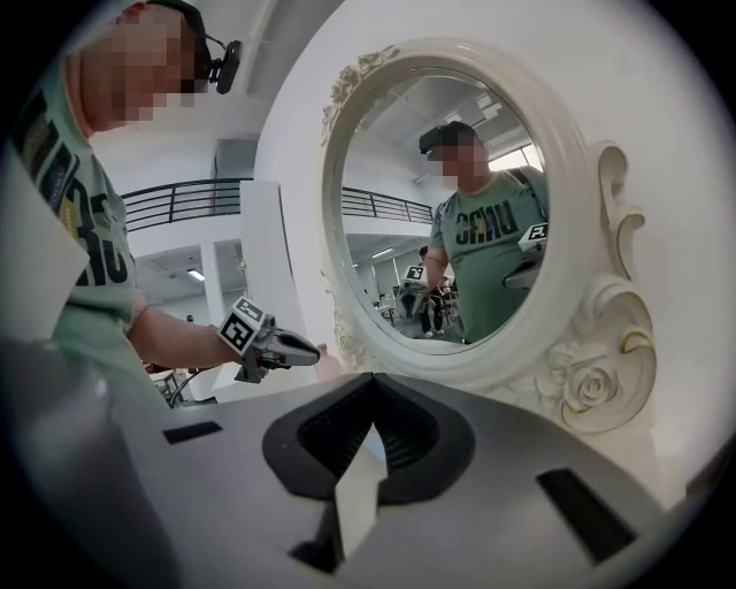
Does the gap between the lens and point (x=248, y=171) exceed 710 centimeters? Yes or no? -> no
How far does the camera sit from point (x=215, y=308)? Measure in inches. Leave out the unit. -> 90.7
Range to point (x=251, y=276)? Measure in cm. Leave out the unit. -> 87.5
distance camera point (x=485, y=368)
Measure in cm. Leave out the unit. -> 19.1
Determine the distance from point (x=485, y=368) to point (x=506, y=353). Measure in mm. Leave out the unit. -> 37
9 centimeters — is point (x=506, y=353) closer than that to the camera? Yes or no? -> no
